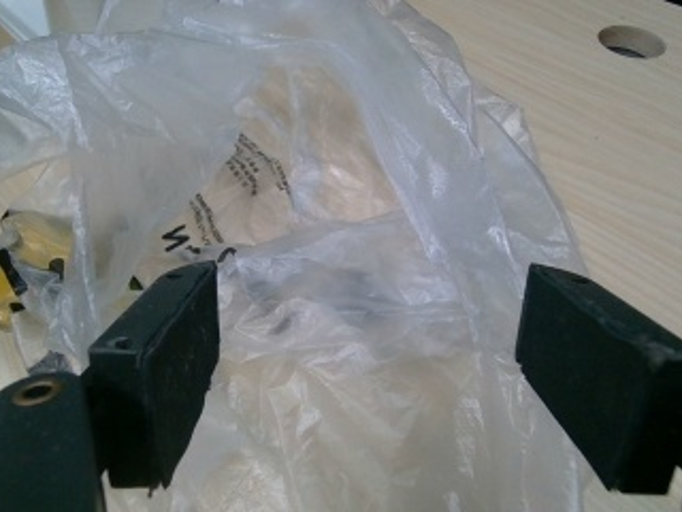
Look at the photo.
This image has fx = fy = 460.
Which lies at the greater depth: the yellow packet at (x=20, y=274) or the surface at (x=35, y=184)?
the surface at (x=35, y=184)
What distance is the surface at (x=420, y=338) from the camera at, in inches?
approximately 8.1 in
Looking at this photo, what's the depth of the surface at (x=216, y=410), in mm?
approximately 189 mm
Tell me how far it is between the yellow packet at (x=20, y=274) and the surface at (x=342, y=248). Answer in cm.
approximately 13.4 cm
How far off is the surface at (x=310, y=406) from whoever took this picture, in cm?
approximately 19.1 cm
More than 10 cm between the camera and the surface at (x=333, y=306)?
yes
